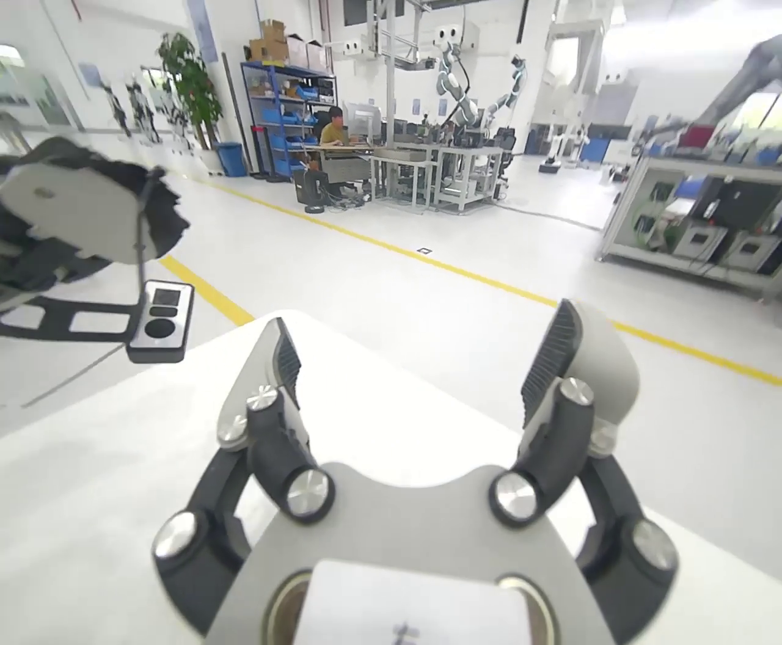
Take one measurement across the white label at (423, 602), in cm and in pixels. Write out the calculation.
True size ≈ 3.4 cm
Edges: (304, 602), (525, 602)
Size in pixels = 525 − 304 = 221 px
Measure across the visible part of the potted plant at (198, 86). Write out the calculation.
True size ≈ 52.7 cm
Edges: (179, 96), (210, 80)
Size in pixels = √((210 − 179)² + (96 − 80)²) = 35 px
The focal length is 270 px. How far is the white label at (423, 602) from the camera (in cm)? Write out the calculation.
Distance from the camera = focal length × true size ÷ size in pixels = 270 × 3.4 ÷ 221 = 4.2 cm
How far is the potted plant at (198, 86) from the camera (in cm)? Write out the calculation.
Distance from the camera = focal length × true size ÷ size in pixels = 270 × 52.7 ÷ 35 = 406.5 cm
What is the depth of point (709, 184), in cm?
235.4
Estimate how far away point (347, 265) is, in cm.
236.4
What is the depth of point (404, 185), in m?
4.091
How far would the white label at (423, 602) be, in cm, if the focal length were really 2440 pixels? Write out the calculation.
Distance from the camera = focal length × true size ÷ size in pixels = 2440 × 3.4 ÷ 221 = 37.5 cm
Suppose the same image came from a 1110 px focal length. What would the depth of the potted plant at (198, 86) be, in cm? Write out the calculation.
Distance from the camera = focal length × true size ÷ size in pixels = 1110 × 52.7 ÷ 35 = 1671.3 cm
